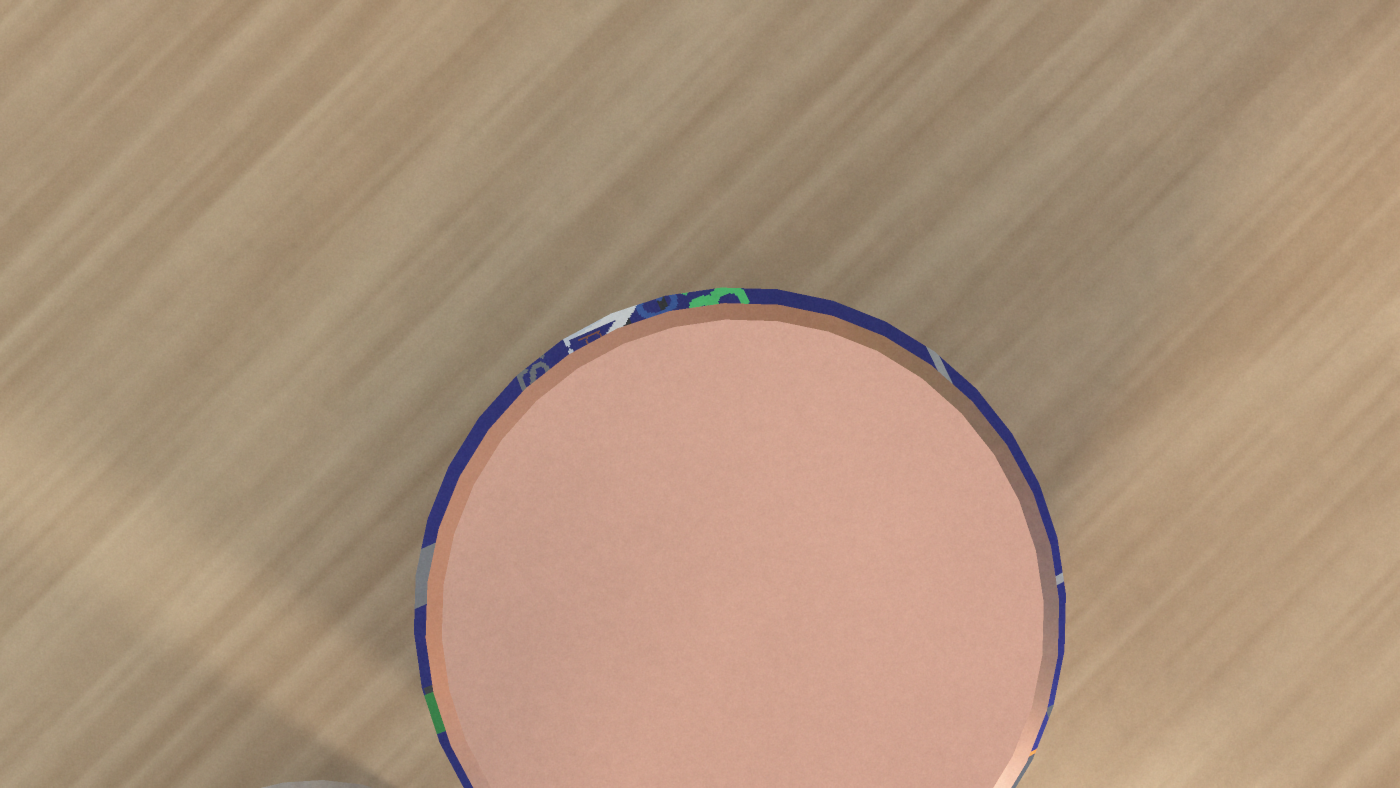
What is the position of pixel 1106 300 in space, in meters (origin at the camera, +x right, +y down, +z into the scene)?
(0.062, -0.014, 0.432)

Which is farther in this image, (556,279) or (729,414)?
(556,279)

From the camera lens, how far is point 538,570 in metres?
0.320

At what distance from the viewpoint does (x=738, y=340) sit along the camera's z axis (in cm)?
32.1

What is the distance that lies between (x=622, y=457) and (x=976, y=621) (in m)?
0.044

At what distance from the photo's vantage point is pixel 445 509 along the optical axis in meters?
0.339

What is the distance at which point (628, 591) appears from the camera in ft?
1.050

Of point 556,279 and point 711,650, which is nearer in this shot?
point 711,650

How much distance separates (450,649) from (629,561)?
0.074 feet

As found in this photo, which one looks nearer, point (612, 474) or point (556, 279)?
point (612, 474)

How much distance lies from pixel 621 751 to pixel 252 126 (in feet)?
0.497

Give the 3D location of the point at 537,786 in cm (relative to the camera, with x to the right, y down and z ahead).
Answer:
(-1.8, 4.4, 31.9)

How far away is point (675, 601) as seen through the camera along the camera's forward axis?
32.0 cm

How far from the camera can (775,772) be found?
0.319m

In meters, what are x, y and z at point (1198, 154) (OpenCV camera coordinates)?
(0.076, -0.037, 0.433)

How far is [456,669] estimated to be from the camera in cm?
32.0

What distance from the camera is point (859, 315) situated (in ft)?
1.118

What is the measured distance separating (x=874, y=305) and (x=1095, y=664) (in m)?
0.064

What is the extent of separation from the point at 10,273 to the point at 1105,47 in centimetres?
17.0

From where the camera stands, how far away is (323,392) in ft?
1.415

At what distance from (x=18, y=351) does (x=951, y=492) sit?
0.173 m
